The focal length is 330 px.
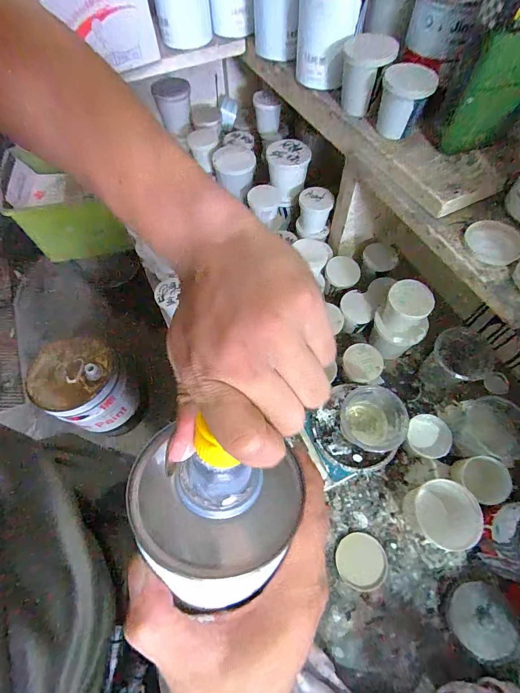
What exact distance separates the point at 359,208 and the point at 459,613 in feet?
2.253

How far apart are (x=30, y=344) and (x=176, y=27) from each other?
4.975 feet

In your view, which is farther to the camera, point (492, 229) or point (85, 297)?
point (85, 297)

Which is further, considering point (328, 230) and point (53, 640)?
point (328, 230)

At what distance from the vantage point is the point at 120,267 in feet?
5.231

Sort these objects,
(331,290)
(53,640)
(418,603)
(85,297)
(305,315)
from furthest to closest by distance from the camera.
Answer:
1. (85,297)
2. (331,290)
3. (418,603)
4. (53,640)
5. (305,315)

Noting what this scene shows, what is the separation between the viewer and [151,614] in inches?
6.33

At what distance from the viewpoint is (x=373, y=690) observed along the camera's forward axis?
468 mm

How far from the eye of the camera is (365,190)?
1.967 feet

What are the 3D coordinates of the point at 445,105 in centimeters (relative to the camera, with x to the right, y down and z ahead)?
(25.9, -33.7, 46.1)

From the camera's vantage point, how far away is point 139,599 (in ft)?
0.537

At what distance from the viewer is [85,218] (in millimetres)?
1268

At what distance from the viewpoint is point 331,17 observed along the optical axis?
0.505 m

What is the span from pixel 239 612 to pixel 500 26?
0.619 metres

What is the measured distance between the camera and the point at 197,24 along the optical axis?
77.8 centimetres

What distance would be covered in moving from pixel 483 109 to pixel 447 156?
0.212 ft

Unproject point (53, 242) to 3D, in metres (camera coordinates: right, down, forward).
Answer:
(-0.877, -0.440, 1.400)

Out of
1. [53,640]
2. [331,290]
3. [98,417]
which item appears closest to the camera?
[53,640]

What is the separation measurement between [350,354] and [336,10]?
0.536 meters

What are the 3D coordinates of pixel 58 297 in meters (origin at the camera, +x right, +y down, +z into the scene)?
(-0.995, -0.243, 1.635)

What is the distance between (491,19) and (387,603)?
30.93 inches

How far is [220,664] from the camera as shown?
164mm

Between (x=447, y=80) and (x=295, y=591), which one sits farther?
(x=447, y=80)
